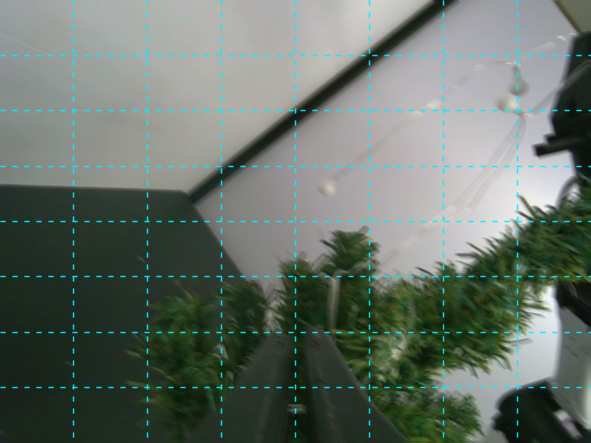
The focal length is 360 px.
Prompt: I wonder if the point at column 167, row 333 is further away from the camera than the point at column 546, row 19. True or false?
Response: false

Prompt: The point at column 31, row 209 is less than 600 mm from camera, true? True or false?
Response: true

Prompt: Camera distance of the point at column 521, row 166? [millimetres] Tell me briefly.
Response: 832 mm from the camera.

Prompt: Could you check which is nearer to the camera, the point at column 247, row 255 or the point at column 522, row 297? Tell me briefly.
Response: Going with the point at column 522, row 297.

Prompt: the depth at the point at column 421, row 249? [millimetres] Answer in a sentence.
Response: It's 880 mm away.

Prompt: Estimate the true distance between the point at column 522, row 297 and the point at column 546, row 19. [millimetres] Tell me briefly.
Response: About 906 mm apart.

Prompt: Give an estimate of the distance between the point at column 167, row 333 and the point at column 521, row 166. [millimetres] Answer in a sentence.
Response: My estimate is 893 mm.

